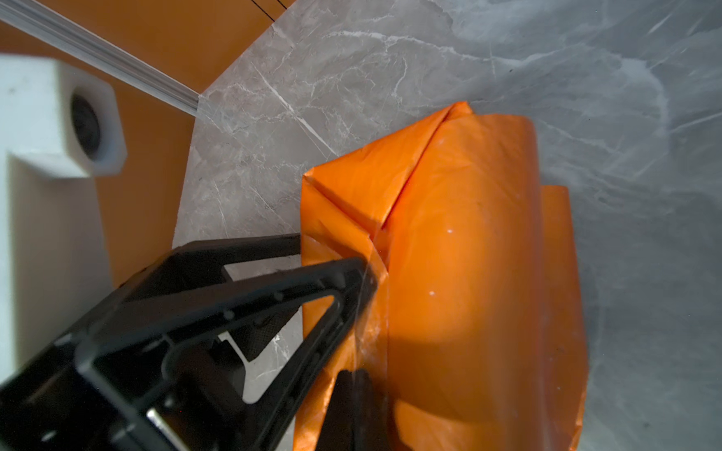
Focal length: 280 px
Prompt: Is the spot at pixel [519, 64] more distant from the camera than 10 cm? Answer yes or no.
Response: Yes.

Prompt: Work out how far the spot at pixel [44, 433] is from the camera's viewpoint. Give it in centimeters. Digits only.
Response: 6

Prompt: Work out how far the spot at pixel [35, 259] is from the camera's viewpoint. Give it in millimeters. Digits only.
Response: 79

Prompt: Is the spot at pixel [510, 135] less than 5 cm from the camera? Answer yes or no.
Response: No.

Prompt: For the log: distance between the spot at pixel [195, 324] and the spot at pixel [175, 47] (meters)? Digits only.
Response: 0.73

